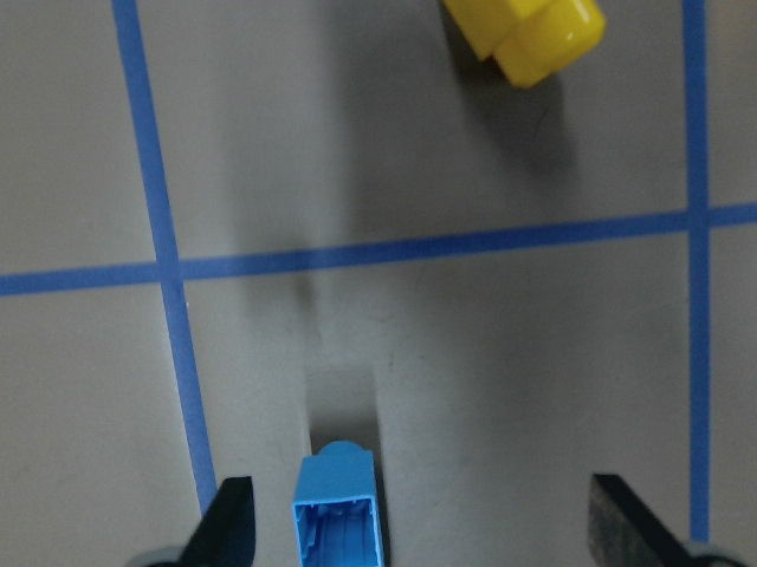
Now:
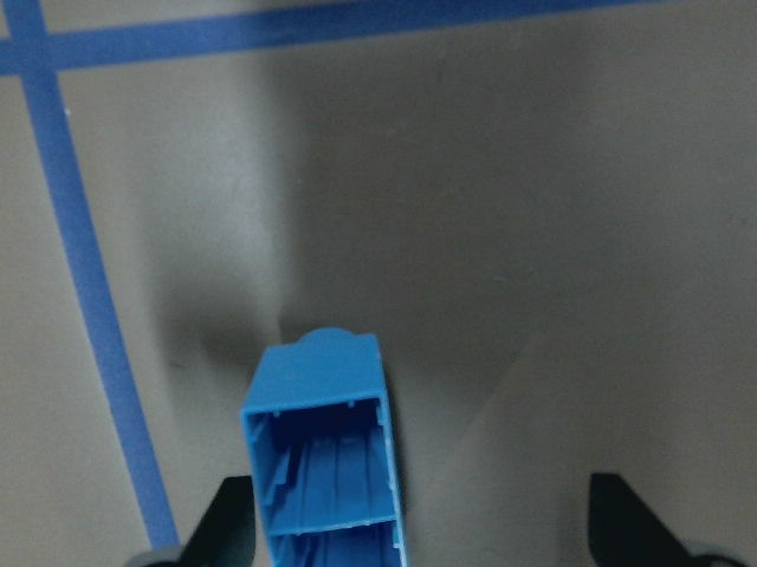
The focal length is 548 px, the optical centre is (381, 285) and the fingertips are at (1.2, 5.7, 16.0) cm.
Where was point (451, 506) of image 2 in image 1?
[421, 562]
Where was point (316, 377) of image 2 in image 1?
[332, 479]
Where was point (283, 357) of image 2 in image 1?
[314, 464]
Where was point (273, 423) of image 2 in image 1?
[309, 509]
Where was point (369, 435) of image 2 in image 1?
[365, 516]
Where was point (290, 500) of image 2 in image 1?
[316, 555]
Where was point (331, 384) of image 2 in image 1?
[341, 485]
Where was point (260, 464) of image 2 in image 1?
[300, 534]
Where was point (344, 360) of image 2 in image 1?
[350, 467]
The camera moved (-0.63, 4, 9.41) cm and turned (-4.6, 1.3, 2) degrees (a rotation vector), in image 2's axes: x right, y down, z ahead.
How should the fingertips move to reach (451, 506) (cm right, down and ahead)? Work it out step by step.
Match in image 1: (421, 562)
Lens distortion: small
Corrected for the turn = (421, 562) rotated by (4.6, -1.3, -2) degrees = (416, 507)
Shift in x = 416 - 451 = -35 px
Pixels from centre = 416 - 381 = 35 px
Depth = (focal length * move right - pixels from centre * move ahead) / shift = (548 * (-0.63) - 35 * 9.41) / (-35) = (-345.24 - 329.35) / (-35) = -674.59 / (-35) = 19.3 cm
Right of the camera = (x - centre x) * depth / focal length = (451 - 381) * 19.3 / 548 = 2.5 cm
Down from the camera = (y - centre y) * depth / focal length = (506 - 285) * 19.3 / 548 = 7.8 cm
Offset = (right, down, depth) - fingertips = (2.5, 7.8, 19.3) - (1.2, 5.7, 16.0) = (1.3, 2.1, 3.3) cm
Would the fingertips close on that exact spot? no
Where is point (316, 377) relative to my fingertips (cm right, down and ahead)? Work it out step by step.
Match in image 1: (332, 479)
Lens distortion: small
Corrected for the turn = (332, 479) rotated by (4.6, -1.3, -2) degrees = (327, 433)
Shift in y = 433 - 377 = 56 px
Pixels from centre = 433 - 285 = 148 px
Depth = (focal length * move down - pixels from centre * move ahead) / shift = (548 * 4 - 148 * 9.41) / 56 = (2192 - 1392.68) / 56 = 799.32 / 56 = 14.3 cm
Right of the camera = (x - centre x) * depth / focal length = (316 - 381) * 14.3 / 548 = -1.7 cm
Down from the camera = (y - centre y) * depth / focal length = (377 - 285) * 14.3 / 548 = 2.4 cm
Offset = (right, down, depth) - fingertips = (-1.7, 2.4, 14.3) - (1.2, 5.7, 16.0) = (-2.9, -3.3, -1.7) cm
Would the fingertips close on that exact spot? no
